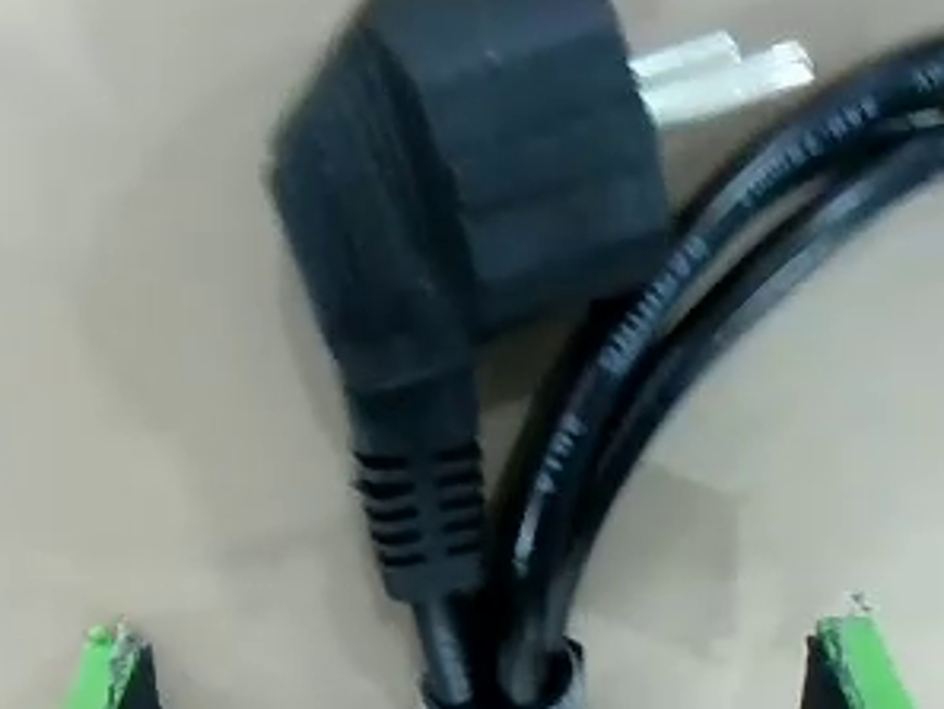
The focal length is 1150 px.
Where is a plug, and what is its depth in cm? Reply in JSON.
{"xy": [468, 160], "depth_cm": 10.0}
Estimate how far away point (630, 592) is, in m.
0.15
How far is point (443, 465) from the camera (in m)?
0.12
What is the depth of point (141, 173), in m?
0.12
